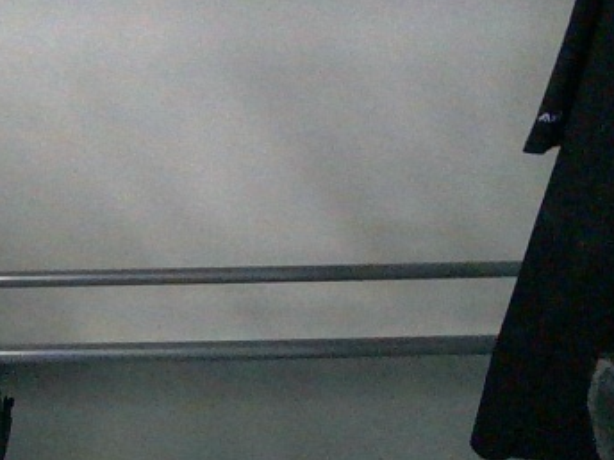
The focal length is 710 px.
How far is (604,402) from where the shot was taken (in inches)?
4.03

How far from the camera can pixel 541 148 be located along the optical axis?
0.776 metres

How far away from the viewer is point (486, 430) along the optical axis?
0.953 m

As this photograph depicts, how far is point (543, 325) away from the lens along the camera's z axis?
0.833 metres

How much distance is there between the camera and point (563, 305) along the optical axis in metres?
0.809

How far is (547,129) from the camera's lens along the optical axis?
0.764m
